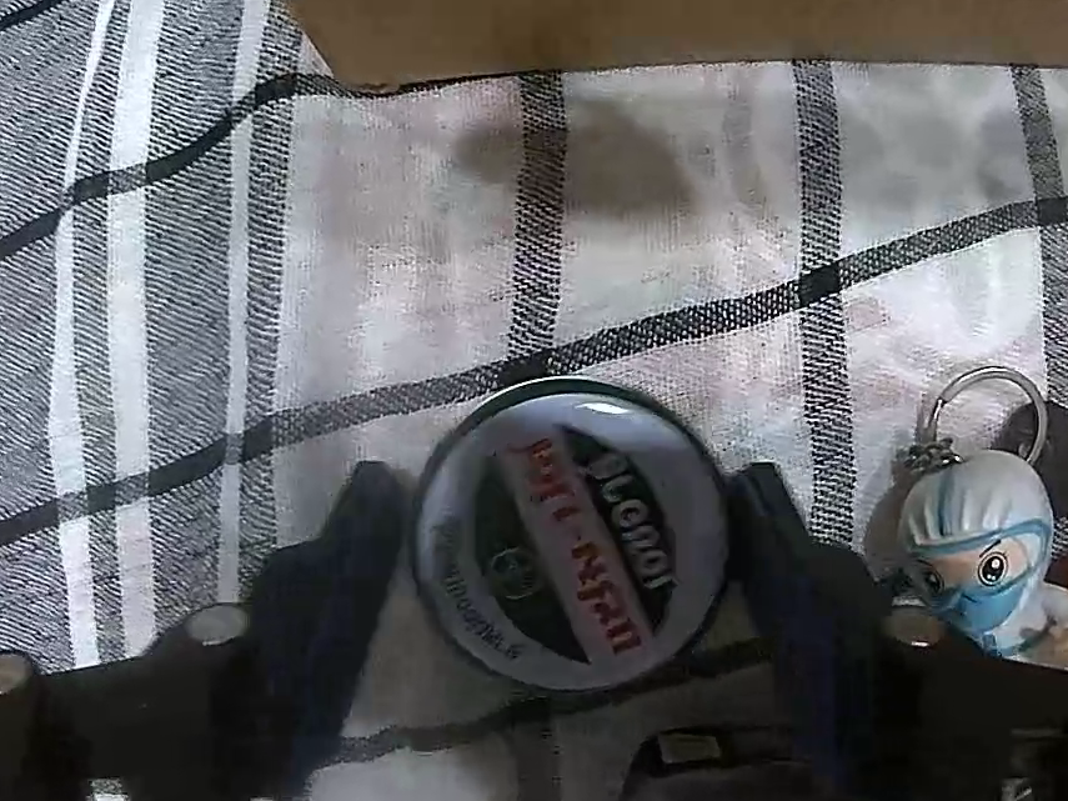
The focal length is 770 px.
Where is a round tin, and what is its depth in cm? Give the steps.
Location: (568, 521)
Opposite edges: (414, 534), (726, 534)
Size in the image = 726 - 414 = 312 px
Actual size ≈ 4.6 cm
Distance = focal length × actual size / size in the image = 770 × 4.6 / 312 = 11.4 cm
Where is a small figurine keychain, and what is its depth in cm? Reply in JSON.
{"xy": [971, 556], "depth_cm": 9.7}
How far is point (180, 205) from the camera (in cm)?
13.2
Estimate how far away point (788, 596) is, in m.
0.089
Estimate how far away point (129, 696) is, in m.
0.065
